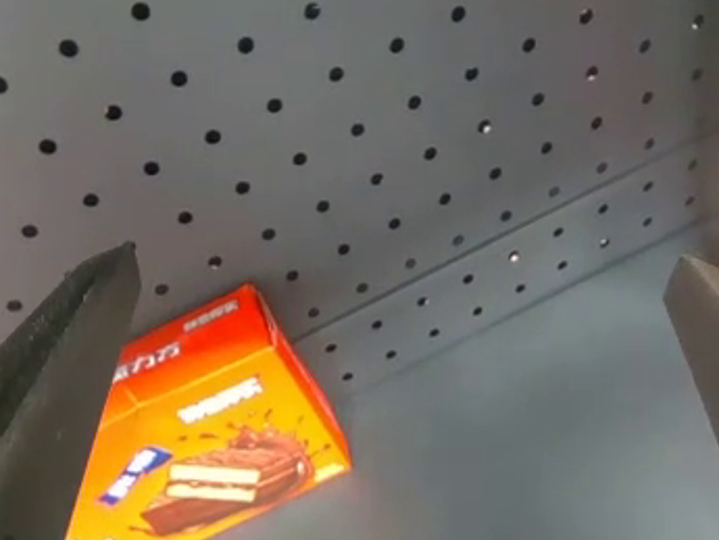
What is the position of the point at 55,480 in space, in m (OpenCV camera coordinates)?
(-0.042, 0.029, 0.092)

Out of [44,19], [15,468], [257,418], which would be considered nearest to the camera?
[15,468]

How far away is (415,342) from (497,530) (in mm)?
99

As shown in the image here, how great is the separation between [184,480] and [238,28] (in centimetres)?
18.3

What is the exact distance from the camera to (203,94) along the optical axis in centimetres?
23.0

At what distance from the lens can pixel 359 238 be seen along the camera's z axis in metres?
0.29

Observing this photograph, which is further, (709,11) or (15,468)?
(709,11)

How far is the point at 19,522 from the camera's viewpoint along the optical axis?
0.08 meters

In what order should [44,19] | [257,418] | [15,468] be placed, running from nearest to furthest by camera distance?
[15,468]
[44,19]
[257,418]

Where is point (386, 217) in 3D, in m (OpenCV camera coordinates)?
(0.012, -0.022, 0.291)

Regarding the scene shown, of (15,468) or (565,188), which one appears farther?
(565,188)

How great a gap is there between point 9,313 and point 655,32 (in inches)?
10.84

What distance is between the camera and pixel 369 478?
317mm

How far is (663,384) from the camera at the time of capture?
0.31 m

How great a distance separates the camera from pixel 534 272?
342mm

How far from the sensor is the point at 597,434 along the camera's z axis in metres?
0.30

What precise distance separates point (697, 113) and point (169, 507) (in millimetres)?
295

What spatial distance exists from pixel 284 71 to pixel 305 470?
173 millimetres

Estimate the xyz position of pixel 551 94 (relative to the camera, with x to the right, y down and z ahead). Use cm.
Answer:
(7.7, -7.0, 28.1)

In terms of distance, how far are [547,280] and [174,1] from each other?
223mm

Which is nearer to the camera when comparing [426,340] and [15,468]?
[15,468]

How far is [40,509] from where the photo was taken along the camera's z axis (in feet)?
0.29

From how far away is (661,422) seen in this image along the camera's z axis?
0.975 feet
